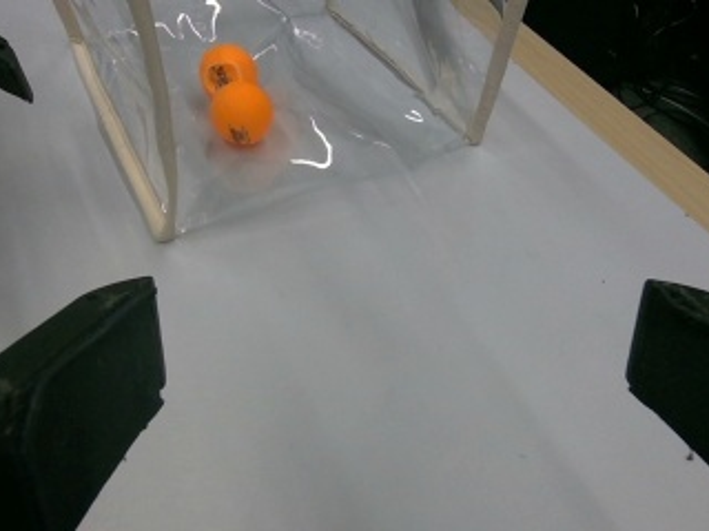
* **sensor-to-pixel (291,193) distance:** 30.7 cm
* **nearer the camera, pixel (262,394) or pixel (632,204):** pixel (262,394)
* **estimated depth of pixel (198,430):** 22.0 cm
